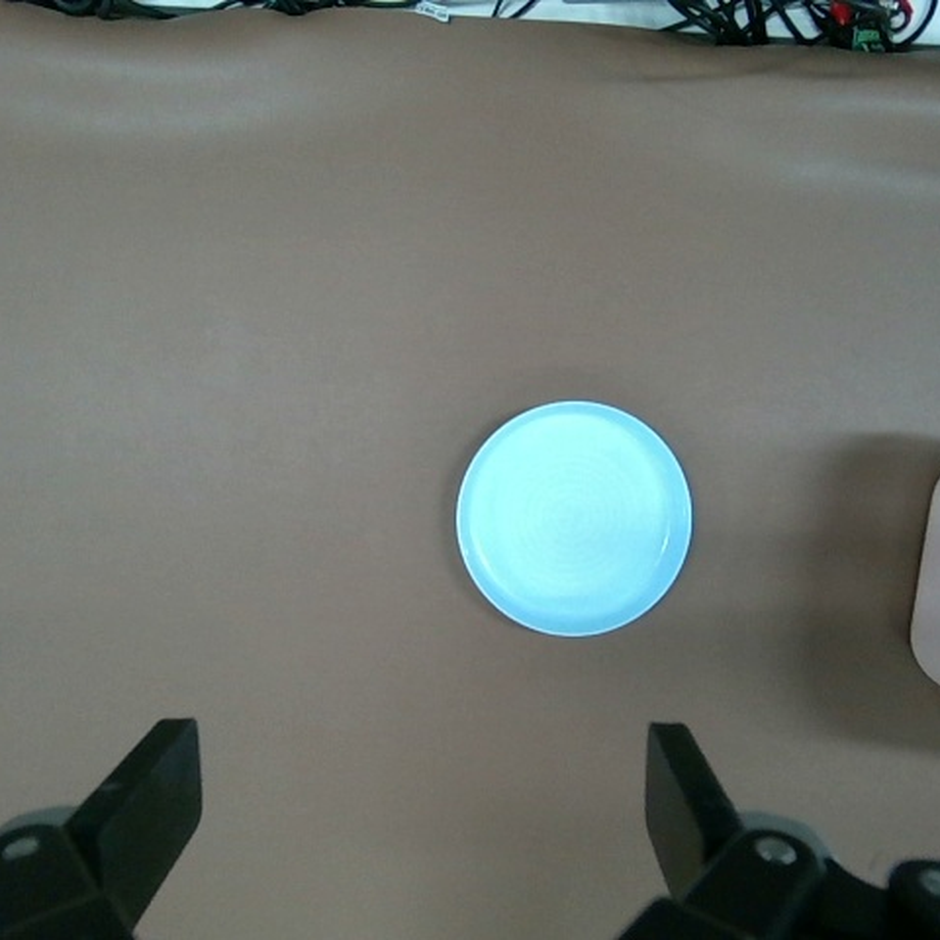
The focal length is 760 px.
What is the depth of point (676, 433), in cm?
61.9
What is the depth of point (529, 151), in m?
0.613
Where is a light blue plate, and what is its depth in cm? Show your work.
Position in the image: (574, 494)
Edges: (457, 518), (690, 518)
Size in pixels = 690 - 457 = 233 px
True size: about 18.6 cm
Distance = focal length * true size / size in pixels = 760 * 18.6 / 233 = 60.7 cm
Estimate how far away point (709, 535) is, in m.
0.621
